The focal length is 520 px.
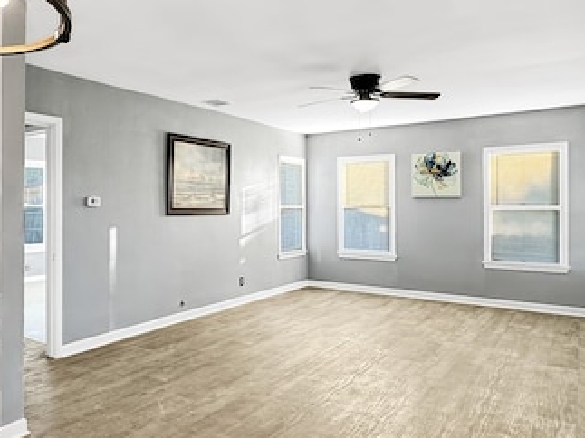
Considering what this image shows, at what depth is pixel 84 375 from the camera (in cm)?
400

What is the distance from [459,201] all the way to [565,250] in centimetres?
132

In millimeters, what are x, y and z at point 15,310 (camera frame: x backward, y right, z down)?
(-2861, -1650, 548)

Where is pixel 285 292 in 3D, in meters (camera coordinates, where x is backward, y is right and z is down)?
(-8.03, -0.17, 1.10)

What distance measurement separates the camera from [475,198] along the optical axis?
7.51 meters

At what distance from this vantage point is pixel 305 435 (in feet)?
10.6

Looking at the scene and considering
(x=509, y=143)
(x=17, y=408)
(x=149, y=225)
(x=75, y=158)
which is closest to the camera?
(x=17, y=408)

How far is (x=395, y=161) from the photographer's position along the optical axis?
26.2ft

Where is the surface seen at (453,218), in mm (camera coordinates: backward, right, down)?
(-7644, 2091, -28)

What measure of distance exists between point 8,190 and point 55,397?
5.32 ft

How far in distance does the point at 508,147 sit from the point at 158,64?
487 centimetres

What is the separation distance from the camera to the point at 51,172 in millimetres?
4382

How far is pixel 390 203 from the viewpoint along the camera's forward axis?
318 inches

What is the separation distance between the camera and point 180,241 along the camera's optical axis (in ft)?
19.5

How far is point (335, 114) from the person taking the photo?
7.01m

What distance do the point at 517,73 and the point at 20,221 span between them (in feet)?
14.6

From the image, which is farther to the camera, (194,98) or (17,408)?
(194,98)

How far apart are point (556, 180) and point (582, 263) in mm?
1026

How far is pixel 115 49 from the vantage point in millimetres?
3817

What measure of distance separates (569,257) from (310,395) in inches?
177

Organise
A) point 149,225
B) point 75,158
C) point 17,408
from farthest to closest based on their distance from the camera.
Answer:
point 149,225 → point 75,158 → point 17,408

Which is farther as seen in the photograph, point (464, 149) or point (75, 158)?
point (464, 149)

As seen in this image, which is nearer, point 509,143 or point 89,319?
point 89,319
